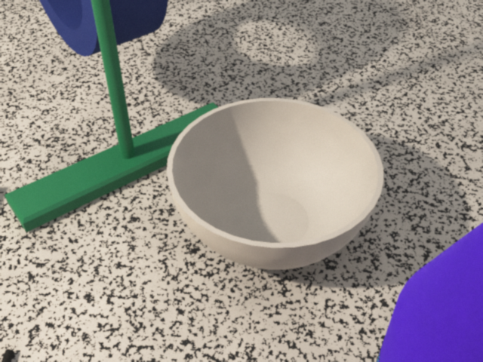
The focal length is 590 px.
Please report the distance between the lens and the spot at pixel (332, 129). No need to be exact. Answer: Roughly 367 mm
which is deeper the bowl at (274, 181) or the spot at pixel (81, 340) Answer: The bowl at (274, 181)
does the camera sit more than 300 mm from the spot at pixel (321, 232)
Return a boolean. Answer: True
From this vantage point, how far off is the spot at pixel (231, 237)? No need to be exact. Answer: Roughly 292 mm
